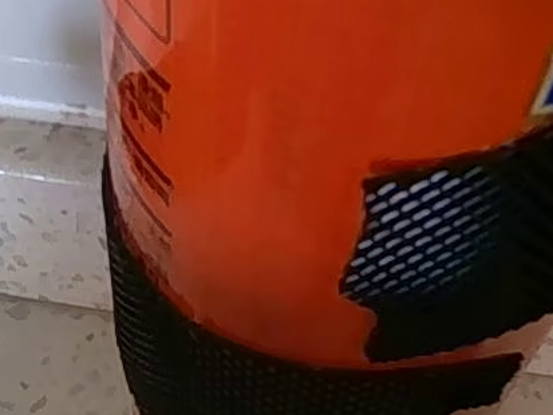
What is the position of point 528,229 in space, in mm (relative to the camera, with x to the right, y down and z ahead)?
(19, 2, 70)

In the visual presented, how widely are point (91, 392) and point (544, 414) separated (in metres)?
0.09

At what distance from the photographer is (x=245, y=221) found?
7.2 cm

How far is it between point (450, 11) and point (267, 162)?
0.061ft

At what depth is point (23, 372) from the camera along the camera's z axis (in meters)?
0.18

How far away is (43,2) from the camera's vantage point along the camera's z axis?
14.4 cm

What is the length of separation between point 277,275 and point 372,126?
18 millimetres

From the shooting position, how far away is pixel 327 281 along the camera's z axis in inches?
2.92

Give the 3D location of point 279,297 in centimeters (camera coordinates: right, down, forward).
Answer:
(0.0, 0.8, 7.7)

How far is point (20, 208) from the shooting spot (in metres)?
0.16

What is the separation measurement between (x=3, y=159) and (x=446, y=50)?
0.12 meters

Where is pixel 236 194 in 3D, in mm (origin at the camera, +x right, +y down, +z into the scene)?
(-3, -1, 71)

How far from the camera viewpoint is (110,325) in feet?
0.61

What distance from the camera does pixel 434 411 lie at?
3.55 inches

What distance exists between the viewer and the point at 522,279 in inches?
2.93

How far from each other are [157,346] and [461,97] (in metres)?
0.05

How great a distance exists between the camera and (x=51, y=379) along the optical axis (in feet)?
0.58
